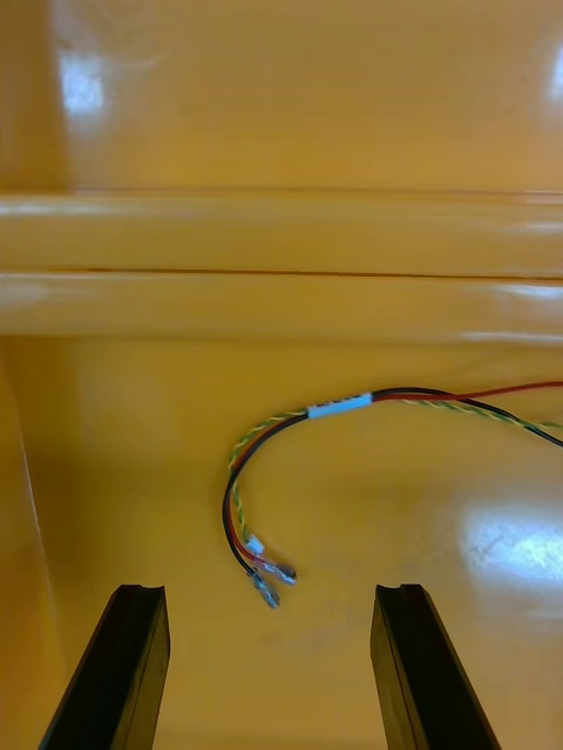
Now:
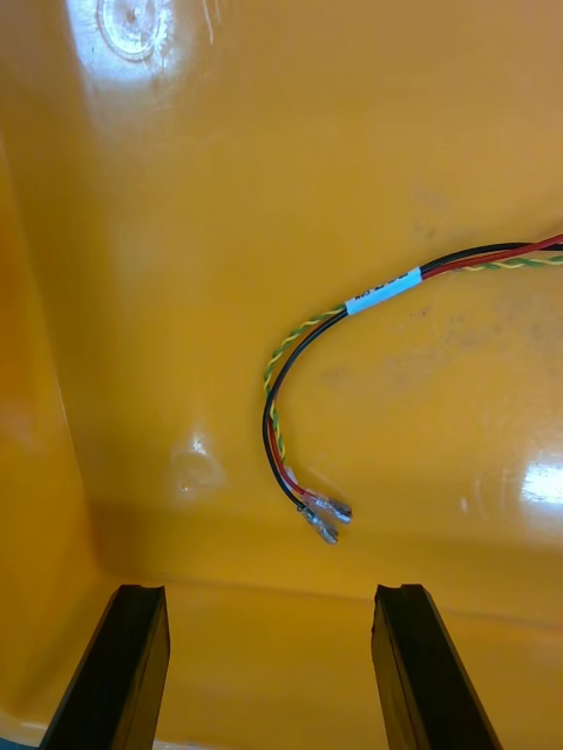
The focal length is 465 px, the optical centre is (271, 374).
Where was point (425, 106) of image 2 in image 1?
[324, 497]
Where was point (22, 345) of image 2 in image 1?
[37, 627]
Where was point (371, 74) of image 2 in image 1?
[289, 480]
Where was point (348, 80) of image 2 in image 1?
[275, 482]
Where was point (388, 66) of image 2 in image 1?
[300, 477]
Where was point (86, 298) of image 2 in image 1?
[88, 590]
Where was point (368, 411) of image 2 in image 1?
[298, 663]
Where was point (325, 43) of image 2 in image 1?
[260, 464]
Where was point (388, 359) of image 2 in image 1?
[310, 632]
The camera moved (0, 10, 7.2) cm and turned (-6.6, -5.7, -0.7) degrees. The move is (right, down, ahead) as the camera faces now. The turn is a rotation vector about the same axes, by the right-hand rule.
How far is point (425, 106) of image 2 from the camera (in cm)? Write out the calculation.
Same point in image 1: (324, 497)
Lens distortion: small
Corrected for the turn = (324, 497) rotated by (6.6, 5.7, 0.7) degrees = (369, 444)
Disparity in y = 444 - 106 = 338 px
Pixels from centre = 444 - 374 = 70 px
Depth = (focal length · move down - pixels from centre · move ahead) / disparity = (465 · 10 - 70 · 7.2) / 338 = (4650 - 504) / 338 = 4146 / 338 = 12.3 cm
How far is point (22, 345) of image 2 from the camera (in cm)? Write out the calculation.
Same point in image 1: (37, 627)
Lens distortion: small
Corrected for the turn = (37, 627) rotated by (6.6, 5.7, 0.7) degrees = (100, 550)
Disparity in y = 550 - 345 = 205 px
Pixels from centre = 550 - 374 = 176 px
Depth = (focal length · move down - pixels from centre · move ahead) / disparity = (465 · 10 - 176 · 7.2) / 205 = (4650 - 1267.2) / 205 = 3382.8 / 205 = 16.5 cm
